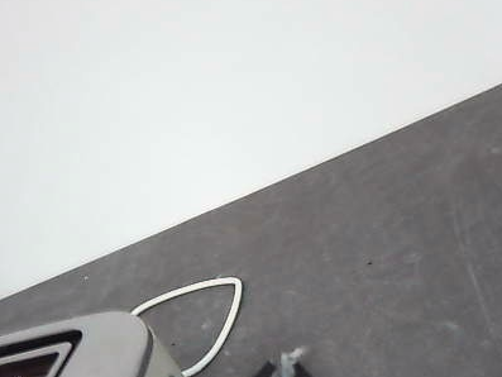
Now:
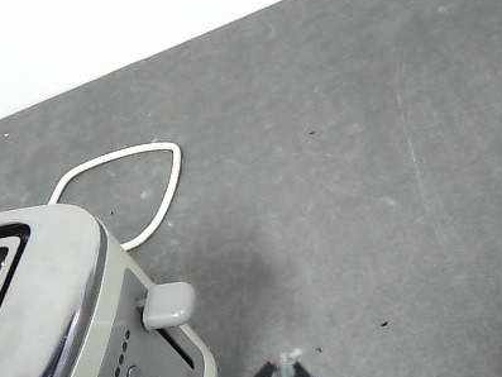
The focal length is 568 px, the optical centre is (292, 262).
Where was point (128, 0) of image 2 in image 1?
[204, 158]
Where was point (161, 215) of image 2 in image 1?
[219, 344]
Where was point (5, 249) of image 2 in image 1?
[56, 355]
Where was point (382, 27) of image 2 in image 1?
[437, 168]
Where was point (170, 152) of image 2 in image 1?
[232, 286]
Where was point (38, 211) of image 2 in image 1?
[92, 318]
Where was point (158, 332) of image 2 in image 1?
out of view
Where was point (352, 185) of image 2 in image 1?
[411, 311]
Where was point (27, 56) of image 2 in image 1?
[113, 208]
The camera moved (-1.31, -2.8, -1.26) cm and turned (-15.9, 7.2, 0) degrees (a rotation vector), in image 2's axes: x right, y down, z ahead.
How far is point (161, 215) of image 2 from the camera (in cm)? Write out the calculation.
In image 1: (219, 344)
Lens distortion: small
With the camera's turn undone = (219, 344) rotated by (15.9, -7.2, 0) degrees = (145, 185)
Shift in y = 185 - 215 = -30 px
Pixels from centre = 185 - 262 = -77 px
Depth = (focal length × move down - pixels from centre × move ahead) / shift = (568 × (-2.8) - (-77) × (-1.26)) / (-30) = (-1590.4 - 97.02) / (-30) = -1687.42 / (-30) = 56.2 cm
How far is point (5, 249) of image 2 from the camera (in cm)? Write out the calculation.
In image 1: (56, 355)
Lens distortion: small
With the camera's turn undone = (56, 355) rotated by (15.9, -7.2, 0) degrees = (-31, 197)
Shift in y = 197 - 249 = -52 px
Pixels from centre = 197 - 262 = -65 px
Depth = (focal length × move down - pixels from centre × move ahead) / shift = (568 × (-2.8) - (-65) × (-1.26)) / (-52) = (-1590.4 - 81.9) / (-52) = -1672.3 / (-52) = 32.2 cm
